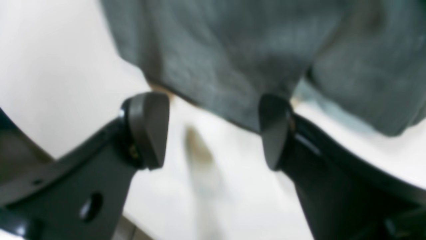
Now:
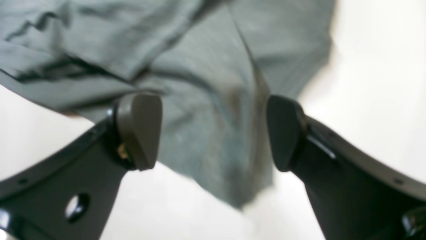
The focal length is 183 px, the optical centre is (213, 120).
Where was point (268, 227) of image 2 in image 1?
[424, 176]
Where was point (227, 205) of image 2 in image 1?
[355, 133]
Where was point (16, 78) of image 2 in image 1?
out of view
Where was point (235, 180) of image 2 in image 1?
[386, 89]
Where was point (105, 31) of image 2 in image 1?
out of view
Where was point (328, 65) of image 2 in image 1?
out of view
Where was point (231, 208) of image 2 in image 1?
[362, 138]
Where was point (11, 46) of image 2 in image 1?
out of view
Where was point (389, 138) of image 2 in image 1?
out of view
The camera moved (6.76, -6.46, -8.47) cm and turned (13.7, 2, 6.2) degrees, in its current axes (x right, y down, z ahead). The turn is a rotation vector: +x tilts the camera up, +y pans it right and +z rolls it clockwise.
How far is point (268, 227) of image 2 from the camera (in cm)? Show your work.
Match in image 1: (424, 176)
Lens distortion: too large to triangulate
Depth by eye ~ 18.3 cm
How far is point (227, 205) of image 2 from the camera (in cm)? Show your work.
Match in image 1: (355, 133)
Lens distortion: small
Corrected for the turn = (355, 133) rotated by (-13.7, -2, -6.2) degrees = (353, 162)
Parallax in x = 353 - 227 = 126 px
Pixels from centre = 353 - 213 = 140 px
Depth = (focal length * move right - pixels from centre * move ahead) / parallax = (183 * 6.76 - 140 * (-8.47)) / 126 = (1237.08 - (-1185.8)) / 126 = 2422.88 / 126 = 19.2 cm
